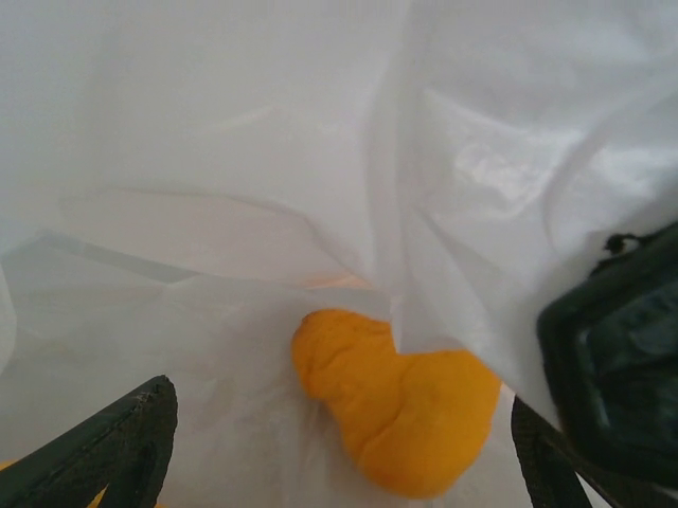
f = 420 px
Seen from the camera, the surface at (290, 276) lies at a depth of 218 mm.
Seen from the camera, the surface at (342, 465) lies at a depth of 169 mm.
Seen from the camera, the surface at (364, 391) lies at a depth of 145 mm.
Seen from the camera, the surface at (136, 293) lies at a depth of 186 mm.
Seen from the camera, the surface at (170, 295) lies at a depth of 191 mm.
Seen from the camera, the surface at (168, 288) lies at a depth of 193 mm.
